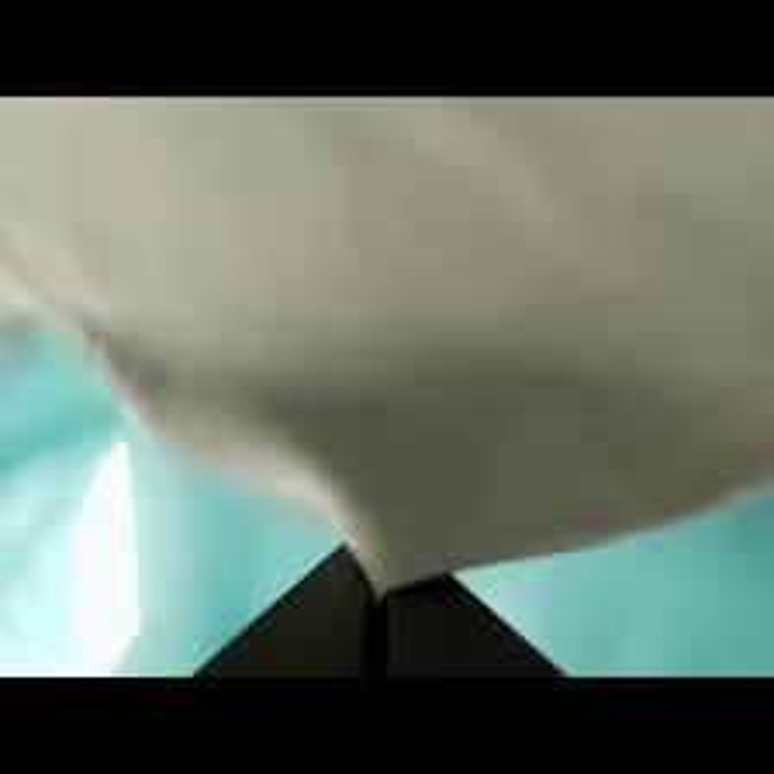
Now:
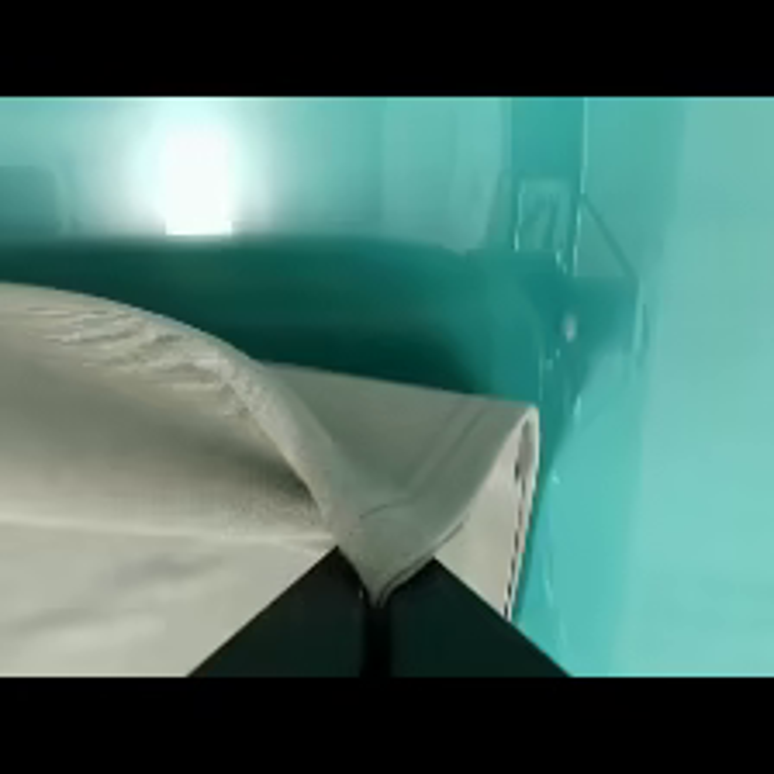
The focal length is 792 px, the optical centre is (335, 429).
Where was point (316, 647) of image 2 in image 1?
on the gripper
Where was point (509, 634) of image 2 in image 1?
on the gripper
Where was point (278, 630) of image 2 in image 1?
on the gripper
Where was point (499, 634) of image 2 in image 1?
on the gripper
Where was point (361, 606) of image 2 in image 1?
on the gripper
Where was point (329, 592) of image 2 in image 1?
on the gripper
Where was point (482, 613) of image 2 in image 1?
on the gripper
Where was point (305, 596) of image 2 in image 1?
on the gripper
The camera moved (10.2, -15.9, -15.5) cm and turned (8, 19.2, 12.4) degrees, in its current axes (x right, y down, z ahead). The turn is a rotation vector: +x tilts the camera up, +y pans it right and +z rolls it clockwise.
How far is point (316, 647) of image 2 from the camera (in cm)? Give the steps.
Match in image 1: it moves with the camera, so can't triangulate
Depth ~ 11.2 cm
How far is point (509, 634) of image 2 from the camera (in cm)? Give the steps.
Match in image 1: it moves with the camera, so can't triangulate
Depth ~ 11.6 cm
